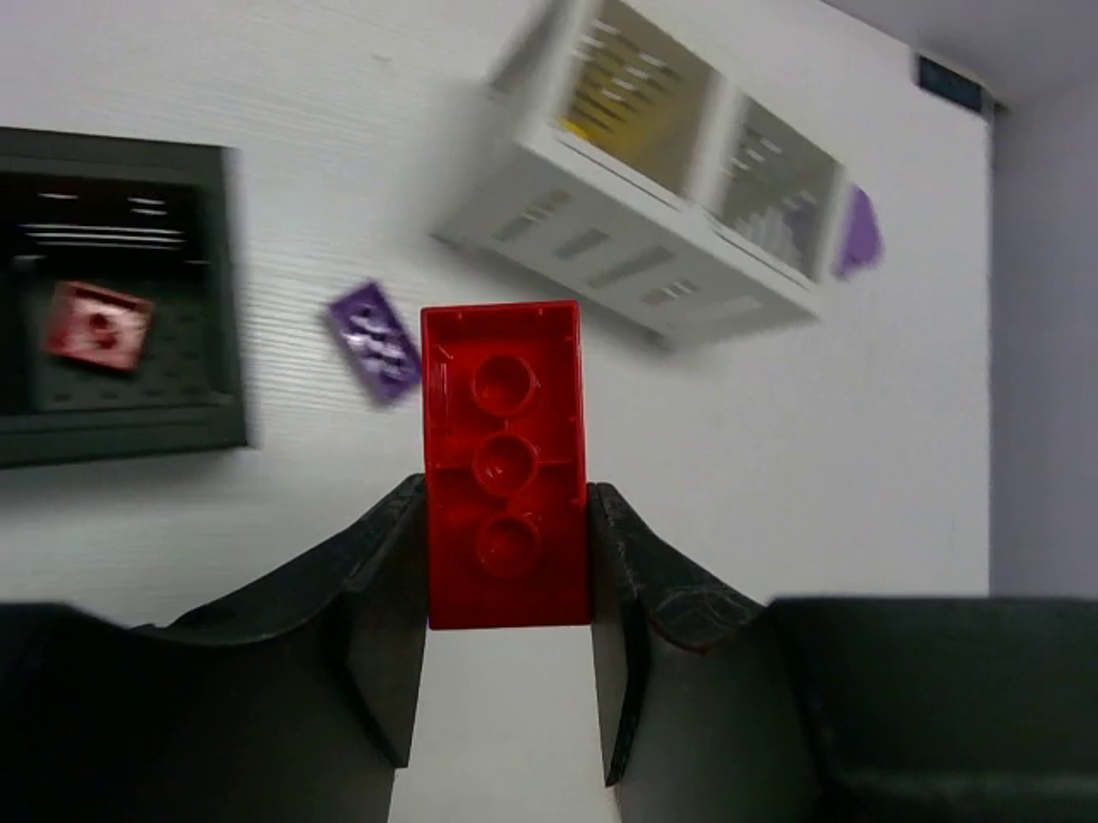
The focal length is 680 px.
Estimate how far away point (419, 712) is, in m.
0.390
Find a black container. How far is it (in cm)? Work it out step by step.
Pixel: (124, 215)
Endpoints: (123, 139), (123, 456)
Size in the image = 456 - 139 = 317 px
Physical size ~ 10.6 cm
Depth = focal length * physical size / size in the image = 680 * 10.6 / 317 = 22.7 cm
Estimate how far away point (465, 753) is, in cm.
40.1
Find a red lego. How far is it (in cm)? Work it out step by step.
Pixel: (501, 364)
Endpoints: (500, 305), (510, 626)
Size in the image = sqrt((510 - 500)**2 + (626 - 305)**2) = 321 px
Physical size ~ 6.6 cm
Depth = focal length * physical size / size in the image = 680 * 6.6 / 321 = 14.0 cm
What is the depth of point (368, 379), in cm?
38.2
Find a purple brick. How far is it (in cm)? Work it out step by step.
Pixel: (380, 343)
Endpoints: (350, 294), (406, 392)
Size in the image = sqrt((406 - 350)**2 + (392 - 294)**2) = 113 px
Physical size ~ 6.1 cm
Depth = focal length * physical size / size in the image = 680 * 6.1 / 113 = 36.7 cm
